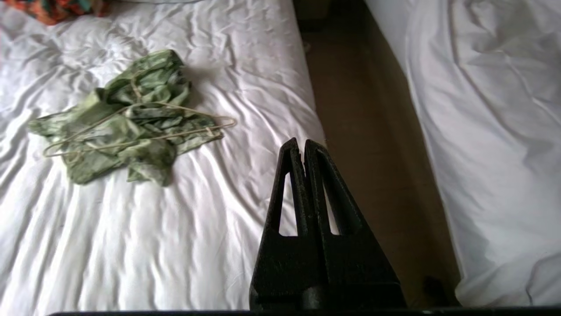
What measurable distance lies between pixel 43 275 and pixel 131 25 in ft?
2.448

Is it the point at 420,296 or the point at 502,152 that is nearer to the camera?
the point at 502,152

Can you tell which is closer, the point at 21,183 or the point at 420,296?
the point at 21,183

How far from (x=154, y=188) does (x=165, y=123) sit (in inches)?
6.31

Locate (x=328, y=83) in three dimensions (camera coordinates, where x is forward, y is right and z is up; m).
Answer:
(1.756, 0.289, 0.464)

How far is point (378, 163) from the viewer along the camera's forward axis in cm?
145.3

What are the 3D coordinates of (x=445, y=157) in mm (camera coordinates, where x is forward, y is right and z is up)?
(943, 549, 2)

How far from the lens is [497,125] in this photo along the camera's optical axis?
31.98 inches

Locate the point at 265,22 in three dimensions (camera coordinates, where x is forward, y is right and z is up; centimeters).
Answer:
(94.5, -5.4, 45.6)

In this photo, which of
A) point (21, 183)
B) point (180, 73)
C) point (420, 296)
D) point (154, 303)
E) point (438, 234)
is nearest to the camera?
point (154, 303)

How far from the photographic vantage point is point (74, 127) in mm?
615

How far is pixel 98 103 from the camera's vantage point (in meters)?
0.628

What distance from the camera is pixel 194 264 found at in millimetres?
533

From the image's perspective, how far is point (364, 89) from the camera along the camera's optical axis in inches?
68.52

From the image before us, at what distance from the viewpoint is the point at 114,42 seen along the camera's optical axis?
2.773ft

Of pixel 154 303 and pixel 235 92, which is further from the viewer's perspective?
pixel 235 92

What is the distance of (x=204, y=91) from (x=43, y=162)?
39.9 centimetres

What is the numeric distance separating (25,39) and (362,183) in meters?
1.356

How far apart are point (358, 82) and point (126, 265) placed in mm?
1619

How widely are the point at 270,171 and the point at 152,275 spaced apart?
0.308 metres

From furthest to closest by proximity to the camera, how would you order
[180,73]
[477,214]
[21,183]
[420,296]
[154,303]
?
[420,296], [477,214], [180,73], [21,183], [154,303]

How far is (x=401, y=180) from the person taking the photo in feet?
4.601

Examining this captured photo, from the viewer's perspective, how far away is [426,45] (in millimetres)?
1005
